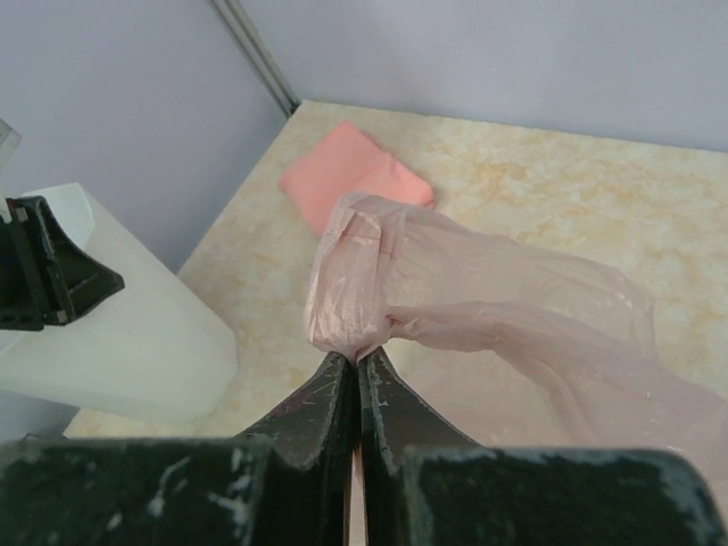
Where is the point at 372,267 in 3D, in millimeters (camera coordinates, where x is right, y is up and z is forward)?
(3, 2, 146)

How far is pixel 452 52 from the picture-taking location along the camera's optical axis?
2.195 ft

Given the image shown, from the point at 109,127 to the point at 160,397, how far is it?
0.42 meters

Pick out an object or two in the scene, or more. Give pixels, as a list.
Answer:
- pale pink trash bag (480, 302)

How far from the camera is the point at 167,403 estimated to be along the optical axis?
59.6 cm

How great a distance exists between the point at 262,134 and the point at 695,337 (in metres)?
0.79

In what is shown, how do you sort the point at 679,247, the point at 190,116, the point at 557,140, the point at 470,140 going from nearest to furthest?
the point at 679,247 < the point at 557,140 < the point at 470,140 < the point at 190,116

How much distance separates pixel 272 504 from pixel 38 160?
0.80 m

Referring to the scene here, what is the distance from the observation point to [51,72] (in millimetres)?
659

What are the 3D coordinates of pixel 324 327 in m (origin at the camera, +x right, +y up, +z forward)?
(-0.011, -0.015, 0.136)

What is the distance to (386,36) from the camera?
0.71 metres

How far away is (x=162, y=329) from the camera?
0.54 metres

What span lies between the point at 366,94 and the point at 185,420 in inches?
23.06

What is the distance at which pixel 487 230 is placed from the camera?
64.2 centimetres

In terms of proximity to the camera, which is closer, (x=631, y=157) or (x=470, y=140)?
(x=631, y=157)

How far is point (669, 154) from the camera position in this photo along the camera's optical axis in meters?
0.60

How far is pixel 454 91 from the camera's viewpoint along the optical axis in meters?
0.73

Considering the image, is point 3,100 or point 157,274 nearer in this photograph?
point 157,274
